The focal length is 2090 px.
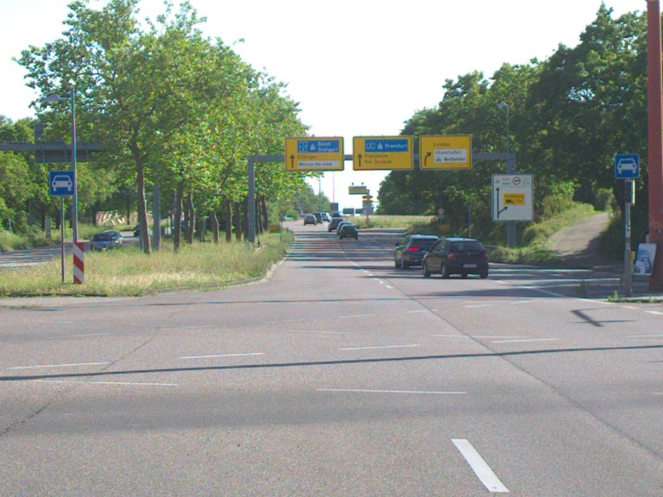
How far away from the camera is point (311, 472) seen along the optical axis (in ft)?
44.6

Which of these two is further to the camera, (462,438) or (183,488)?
(462,438)

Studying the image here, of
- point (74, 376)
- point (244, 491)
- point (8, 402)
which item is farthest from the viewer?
point (74, 376)

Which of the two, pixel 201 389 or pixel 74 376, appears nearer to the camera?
pixel 201 389

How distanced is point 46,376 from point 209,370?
6.31 feet

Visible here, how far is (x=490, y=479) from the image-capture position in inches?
519

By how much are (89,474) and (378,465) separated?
1956 mm

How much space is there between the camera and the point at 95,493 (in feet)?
41.0

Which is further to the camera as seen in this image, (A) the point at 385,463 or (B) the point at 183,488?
(A) the point at 385,463

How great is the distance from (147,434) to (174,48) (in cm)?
6478

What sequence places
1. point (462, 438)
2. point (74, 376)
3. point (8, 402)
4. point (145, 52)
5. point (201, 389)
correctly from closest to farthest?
point (462, 438)
point (8, 402)
point (201, 389)
point (74, 376)
point (145, 52)

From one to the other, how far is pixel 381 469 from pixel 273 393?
617cm

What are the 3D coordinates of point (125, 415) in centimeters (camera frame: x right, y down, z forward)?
(-174, 140, 1757)

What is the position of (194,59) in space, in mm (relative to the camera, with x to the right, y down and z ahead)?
(-5223, -7175, 79761)

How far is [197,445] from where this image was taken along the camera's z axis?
15.1 metres

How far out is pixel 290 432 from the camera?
53.0 feet

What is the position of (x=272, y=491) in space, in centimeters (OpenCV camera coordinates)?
(-36, 145, 1253)

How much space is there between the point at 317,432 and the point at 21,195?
28063mm

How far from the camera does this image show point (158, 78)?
79.7 meters

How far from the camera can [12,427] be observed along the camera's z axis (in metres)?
16.4

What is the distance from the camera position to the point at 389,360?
82.4 feet

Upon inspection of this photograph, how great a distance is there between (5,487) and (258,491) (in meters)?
1.56

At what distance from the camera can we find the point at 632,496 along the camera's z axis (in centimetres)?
1254
